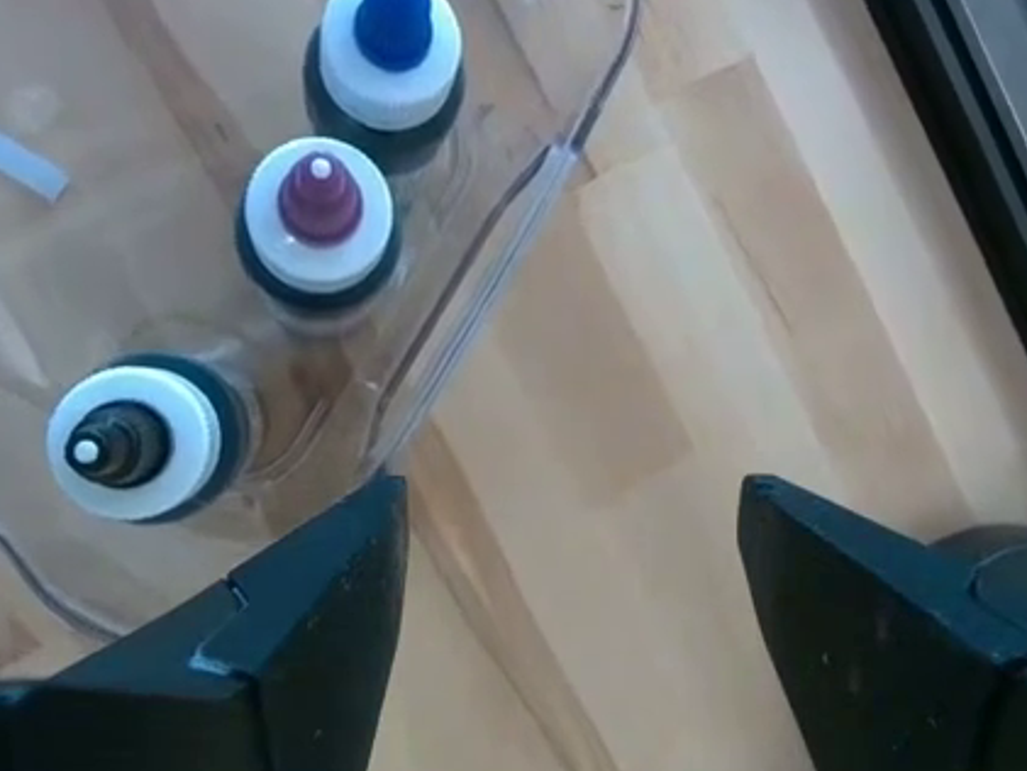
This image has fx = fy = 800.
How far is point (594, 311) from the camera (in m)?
0.264
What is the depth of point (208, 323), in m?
0.235
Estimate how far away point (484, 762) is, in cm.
25.2
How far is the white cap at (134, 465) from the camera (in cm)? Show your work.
Physical size ≈ 2.7 cm
Opposite edges: (134, 367), (134, 520)
Apparent size = 520 - 367 = 153 px
Distance from the camera = focal length * physical size / apparent size = 800 * 2.7 / 153 = 14.1 cm
